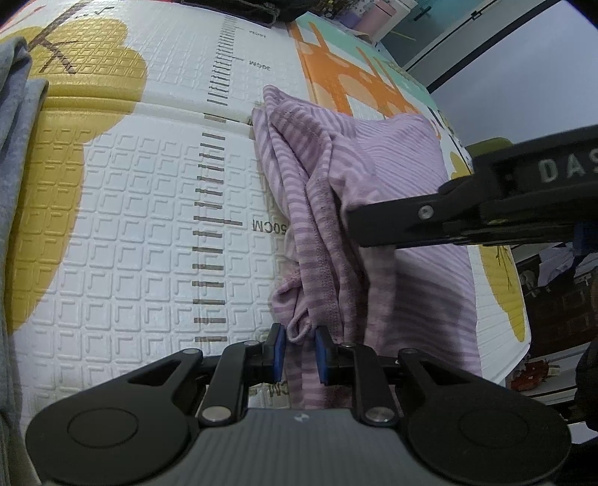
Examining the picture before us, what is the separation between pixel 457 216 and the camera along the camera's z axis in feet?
0.27

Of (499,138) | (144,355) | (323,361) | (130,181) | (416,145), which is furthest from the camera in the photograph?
(499,138)

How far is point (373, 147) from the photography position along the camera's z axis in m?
0.24

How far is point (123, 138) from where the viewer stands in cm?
15.1

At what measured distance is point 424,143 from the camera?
27.5 cm

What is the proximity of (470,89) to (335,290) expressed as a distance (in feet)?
6.42

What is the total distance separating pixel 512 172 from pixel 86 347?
184 millimetres

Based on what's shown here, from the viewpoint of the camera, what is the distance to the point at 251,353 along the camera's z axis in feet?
0.32

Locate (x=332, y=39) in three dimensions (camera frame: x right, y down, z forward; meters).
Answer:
(0.072, -0.511, 0.485)

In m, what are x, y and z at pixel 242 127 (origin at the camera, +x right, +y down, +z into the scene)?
(-0.050, -0.114, 0.213)

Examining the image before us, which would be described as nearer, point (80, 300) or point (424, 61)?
point (80, 300)

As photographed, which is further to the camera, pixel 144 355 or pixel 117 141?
pixel 117 141

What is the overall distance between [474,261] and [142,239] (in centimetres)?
42.7

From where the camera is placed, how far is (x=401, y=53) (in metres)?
1.65

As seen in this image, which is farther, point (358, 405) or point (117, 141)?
point (117, 141)

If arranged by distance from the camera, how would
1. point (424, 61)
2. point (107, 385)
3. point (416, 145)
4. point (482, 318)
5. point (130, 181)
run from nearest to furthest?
point (107, 385) → point (130, 181) → point (416, 145) → point (482, 318) → point (424, 61)

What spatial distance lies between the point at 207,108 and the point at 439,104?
1.94m

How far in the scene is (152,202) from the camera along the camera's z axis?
0.495ft

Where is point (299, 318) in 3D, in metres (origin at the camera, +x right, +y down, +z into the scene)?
(-0.001, 0.032, 0.160)

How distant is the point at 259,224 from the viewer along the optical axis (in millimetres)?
188

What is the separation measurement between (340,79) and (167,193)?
13.35 inches

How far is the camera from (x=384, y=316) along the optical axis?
148 millimetres

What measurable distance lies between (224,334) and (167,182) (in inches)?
4.03
